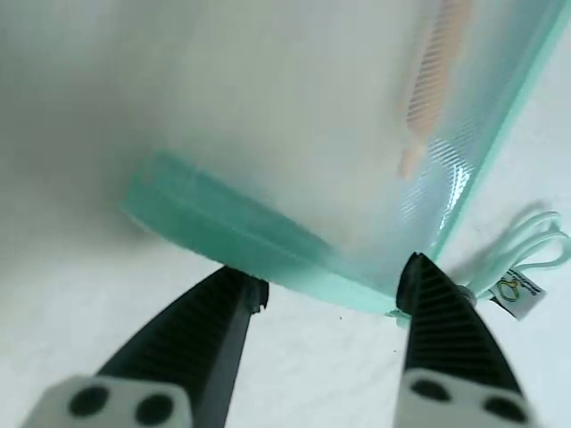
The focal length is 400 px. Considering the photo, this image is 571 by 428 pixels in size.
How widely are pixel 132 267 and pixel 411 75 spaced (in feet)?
0.467

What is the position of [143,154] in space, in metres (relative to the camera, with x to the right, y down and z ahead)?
(-0.041, -0.016, 0.123)

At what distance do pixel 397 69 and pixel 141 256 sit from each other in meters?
0.131

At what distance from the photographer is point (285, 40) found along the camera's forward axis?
0.143 metres

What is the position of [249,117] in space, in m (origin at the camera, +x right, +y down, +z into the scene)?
(-0.011, -0.032, 0.142)

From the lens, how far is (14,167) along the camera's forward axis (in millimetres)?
104

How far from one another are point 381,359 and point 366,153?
123 mm

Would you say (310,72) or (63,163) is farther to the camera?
(310,72)

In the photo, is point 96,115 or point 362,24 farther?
point 362,24

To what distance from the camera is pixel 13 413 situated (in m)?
0.117

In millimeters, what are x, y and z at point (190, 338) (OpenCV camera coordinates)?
(-21, 30, 93)

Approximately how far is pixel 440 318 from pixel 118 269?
0.306 ft

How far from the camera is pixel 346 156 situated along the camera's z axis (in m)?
0.172

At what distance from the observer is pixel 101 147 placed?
0.115 metres

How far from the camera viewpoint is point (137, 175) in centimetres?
12.3

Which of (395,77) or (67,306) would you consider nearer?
(67,306)

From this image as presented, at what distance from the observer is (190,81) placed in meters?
0.126

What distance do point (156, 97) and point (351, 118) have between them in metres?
0.082

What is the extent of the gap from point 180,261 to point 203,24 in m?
0.077

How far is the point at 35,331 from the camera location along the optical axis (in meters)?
0.116

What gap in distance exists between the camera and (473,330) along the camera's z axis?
0.308 feet
